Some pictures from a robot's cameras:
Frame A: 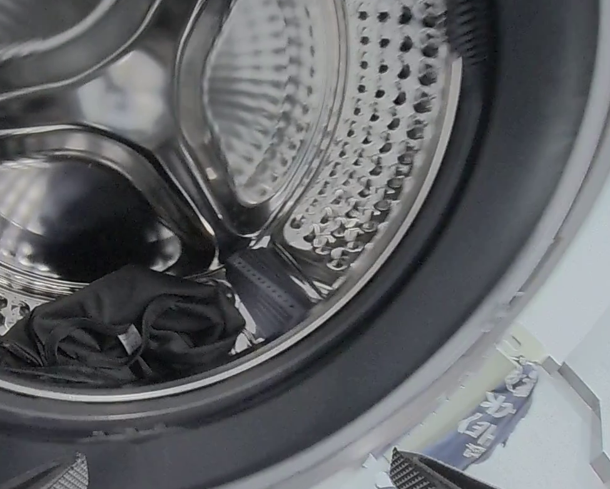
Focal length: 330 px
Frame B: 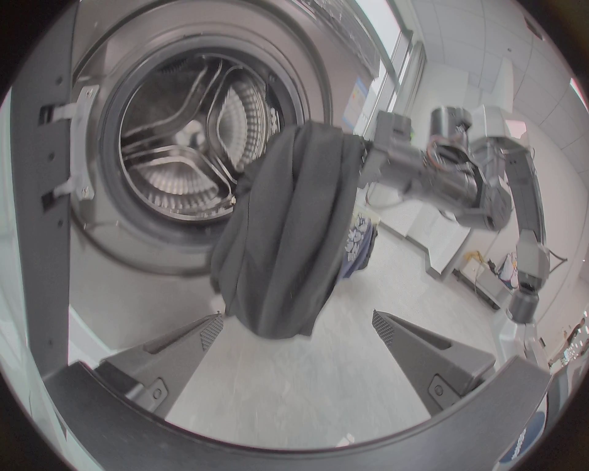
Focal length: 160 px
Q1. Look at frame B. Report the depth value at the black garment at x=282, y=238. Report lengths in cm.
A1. 16.5

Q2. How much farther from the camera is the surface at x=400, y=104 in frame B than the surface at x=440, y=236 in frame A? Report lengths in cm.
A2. 123.3

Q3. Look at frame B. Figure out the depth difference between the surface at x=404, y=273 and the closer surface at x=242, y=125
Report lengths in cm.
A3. 74.1

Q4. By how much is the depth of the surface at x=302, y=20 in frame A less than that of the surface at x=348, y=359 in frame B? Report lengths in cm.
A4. 10.4

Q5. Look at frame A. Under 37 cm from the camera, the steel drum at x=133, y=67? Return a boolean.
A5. True

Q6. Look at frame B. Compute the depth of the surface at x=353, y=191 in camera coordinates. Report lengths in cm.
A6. 14.9

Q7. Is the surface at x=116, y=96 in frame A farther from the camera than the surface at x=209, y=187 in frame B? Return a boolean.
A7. False

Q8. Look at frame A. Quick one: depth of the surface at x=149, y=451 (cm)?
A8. 14.4

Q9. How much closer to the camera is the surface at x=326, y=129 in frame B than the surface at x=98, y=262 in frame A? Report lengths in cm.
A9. 18.0

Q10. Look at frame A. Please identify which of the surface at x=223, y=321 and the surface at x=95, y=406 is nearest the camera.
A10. surface at x=95, y=406

